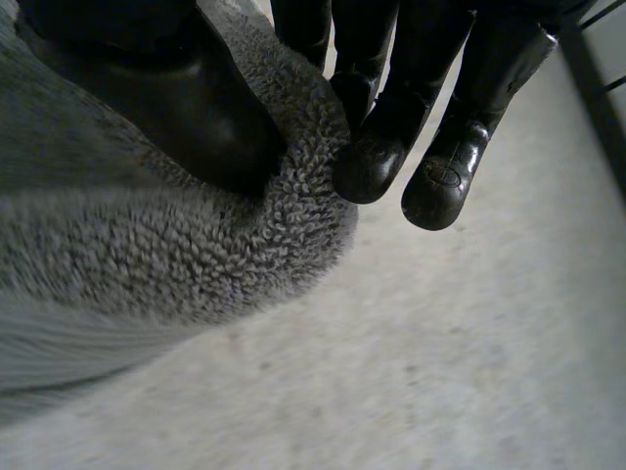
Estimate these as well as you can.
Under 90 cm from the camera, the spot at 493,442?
yep
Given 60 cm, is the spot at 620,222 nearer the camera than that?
nope
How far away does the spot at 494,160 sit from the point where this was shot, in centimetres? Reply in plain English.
Around 93.0 cm.
